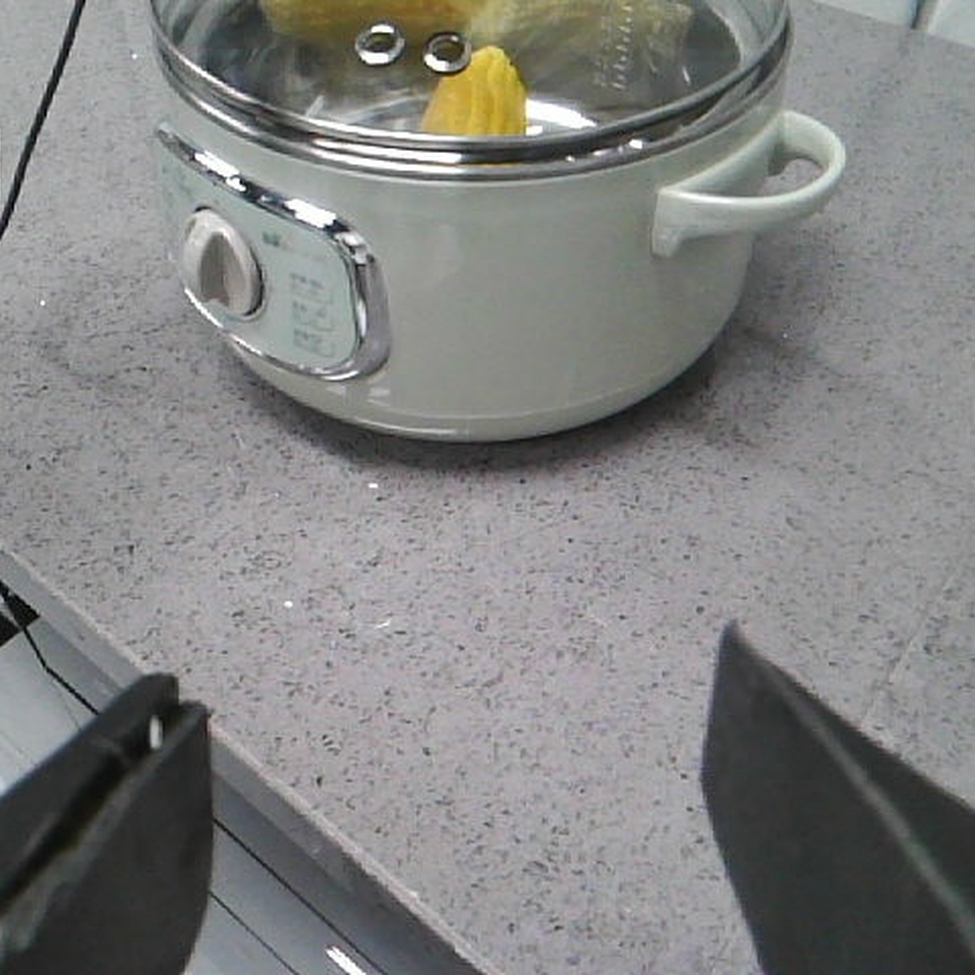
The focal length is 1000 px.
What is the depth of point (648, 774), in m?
0.316
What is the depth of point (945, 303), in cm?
47.2
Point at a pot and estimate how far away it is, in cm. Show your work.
Position in the image: (504, 269)
Opposite edges: (167, 220), (795, 220)
Size in pixels = 795 - 167 = 628 px
Real size: about 22.2 cm
Depth = focal length * real size / size in pixels = 1000 * 22.2 / 628 = 35.4 cm
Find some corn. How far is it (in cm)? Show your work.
Position in the image: (482, 100)
Opposite edges: (435, 91), (525, 91)
Size in pixels = 525 - 435 = 90 px
Real size: about 4.0 cm
Depth = focal length * real size / size in pixels = 1000 * 4.0 / 90 = 44.4 cm
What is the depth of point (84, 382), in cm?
44.1
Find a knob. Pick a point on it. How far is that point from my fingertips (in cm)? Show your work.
Where the fingertips would meet: at (458, 738), depth: about 11.7 cm
Knob: at (220, 265), depth: about 35.4 cm
Ahead = object depth - fingertip depth = 35.4 - 11.7 = 23.7 cm
Right of the fingertips: about -7.8 cm
Down from the fingertips: about -10.2 cm
Total distance = sqrt(ahead^2 + right^2 + down^2) = sqrt(23.7^2 + (-7.8)^2 + (-10.2)^2) = 27.0 cm
